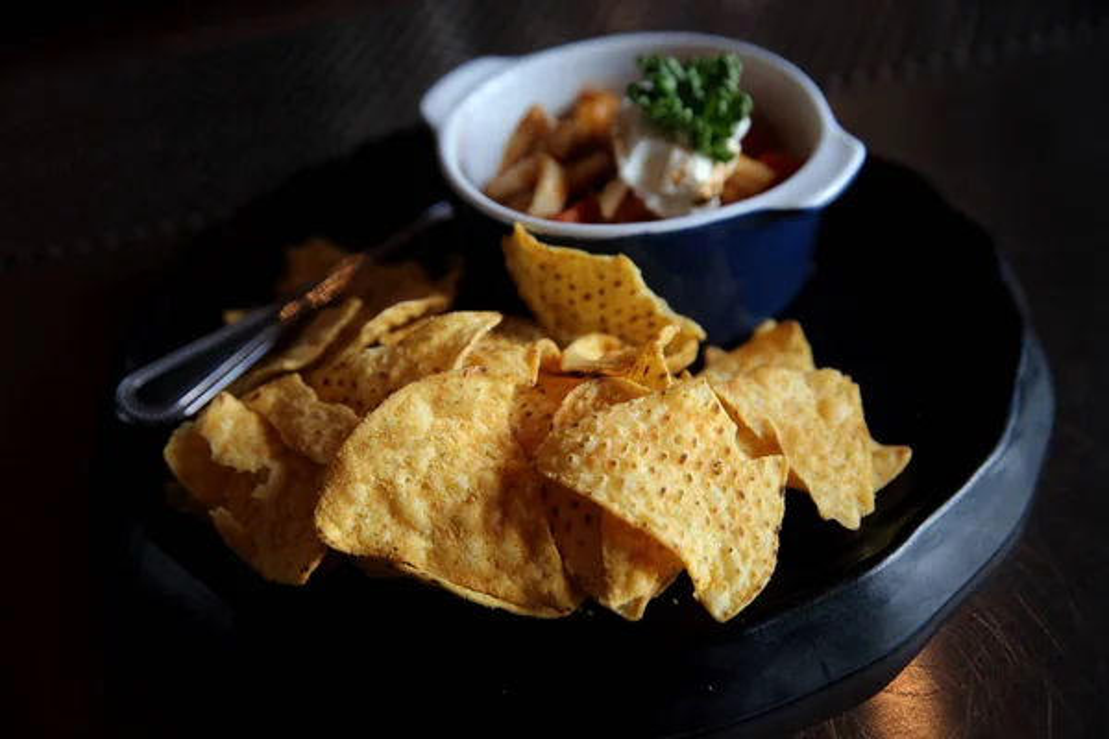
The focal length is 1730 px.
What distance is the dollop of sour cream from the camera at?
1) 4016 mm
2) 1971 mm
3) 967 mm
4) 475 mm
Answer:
4) 475 mm
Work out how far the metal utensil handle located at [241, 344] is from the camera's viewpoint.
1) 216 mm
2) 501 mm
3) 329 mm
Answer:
2) 501 mm
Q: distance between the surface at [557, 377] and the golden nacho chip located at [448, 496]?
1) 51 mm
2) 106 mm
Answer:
1) 51 mm
